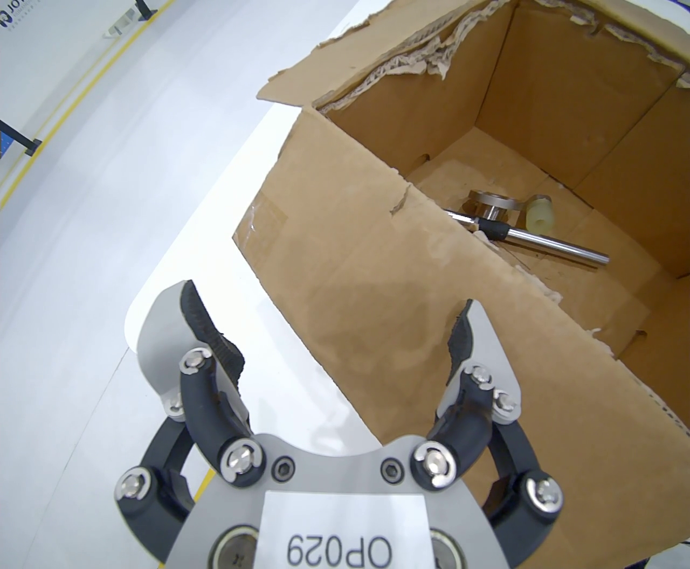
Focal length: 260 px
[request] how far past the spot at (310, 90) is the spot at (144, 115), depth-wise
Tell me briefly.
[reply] 133.0 cm.
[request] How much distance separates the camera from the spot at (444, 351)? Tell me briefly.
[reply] 11.2 cm.
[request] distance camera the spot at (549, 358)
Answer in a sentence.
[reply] The depth is 9.7 cm.
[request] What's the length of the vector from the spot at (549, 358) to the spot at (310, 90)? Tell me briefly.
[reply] Approximately 21.7 cm.
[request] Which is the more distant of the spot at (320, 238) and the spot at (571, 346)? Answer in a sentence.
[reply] The spot at (320, 238) is deeper.
